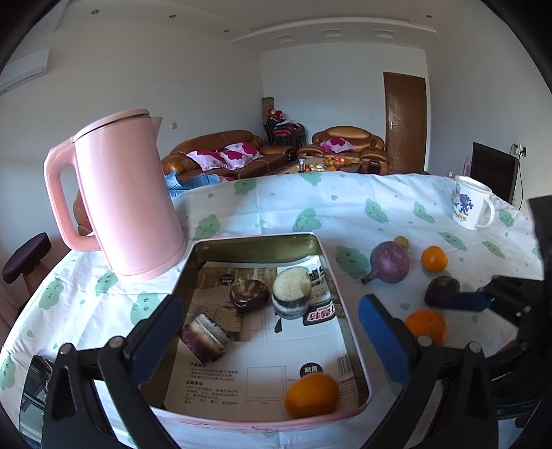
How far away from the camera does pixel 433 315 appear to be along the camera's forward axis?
5.26 inches

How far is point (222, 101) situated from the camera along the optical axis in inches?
117.12

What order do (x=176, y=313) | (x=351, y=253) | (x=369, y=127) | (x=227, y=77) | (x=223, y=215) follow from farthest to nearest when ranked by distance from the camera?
(x=369, y=127) > (x=227, y=77) > (x=223, y=215) > (x=351, y=253) > (x=176, y=313)

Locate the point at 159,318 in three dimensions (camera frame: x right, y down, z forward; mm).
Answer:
(-49, 37, 80)

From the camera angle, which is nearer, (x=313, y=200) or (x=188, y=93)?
(x=313, y=200)

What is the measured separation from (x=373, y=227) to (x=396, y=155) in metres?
4.195

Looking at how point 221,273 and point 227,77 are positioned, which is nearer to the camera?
point 221,273

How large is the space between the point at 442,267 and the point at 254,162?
109.77 inches

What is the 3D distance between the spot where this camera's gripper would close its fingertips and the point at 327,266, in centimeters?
8.2

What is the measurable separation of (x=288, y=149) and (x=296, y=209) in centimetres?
331.4

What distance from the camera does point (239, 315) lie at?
20.2 cm

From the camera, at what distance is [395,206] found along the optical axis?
1.242 feet

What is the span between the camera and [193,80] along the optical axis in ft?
7.714

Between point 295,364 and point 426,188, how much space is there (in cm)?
47.1

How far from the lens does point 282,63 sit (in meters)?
3.379

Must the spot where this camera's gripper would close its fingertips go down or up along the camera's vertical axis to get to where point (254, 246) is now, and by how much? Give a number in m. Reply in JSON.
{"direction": "up", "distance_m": 0.022}

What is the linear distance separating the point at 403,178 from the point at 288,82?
443.5 cm

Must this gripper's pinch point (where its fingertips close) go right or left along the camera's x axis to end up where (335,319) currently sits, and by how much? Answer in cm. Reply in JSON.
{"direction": "right", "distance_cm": 6.4}

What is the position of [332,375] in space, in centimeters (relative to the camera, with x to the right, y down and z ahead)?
(5.0, 11.2, 13.8)

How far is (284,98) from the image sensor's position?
3.799 m

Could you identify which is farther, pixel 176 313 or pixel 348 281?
pixel 348 281

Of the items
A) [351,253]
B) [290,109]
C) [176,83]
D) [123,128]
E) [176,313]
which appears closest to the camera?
[176,313]

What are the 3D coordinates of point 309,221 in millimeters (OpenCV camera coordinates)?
(68, -25, 359)

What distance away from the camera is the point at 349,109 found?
132.97 inches

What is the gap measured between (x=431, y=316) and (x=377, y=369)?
0.064 meters

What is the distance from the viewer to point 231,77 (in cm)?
298.8

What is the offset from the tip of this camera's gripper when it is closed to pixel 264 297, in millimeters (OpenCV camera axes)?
(-5, 26, 73)
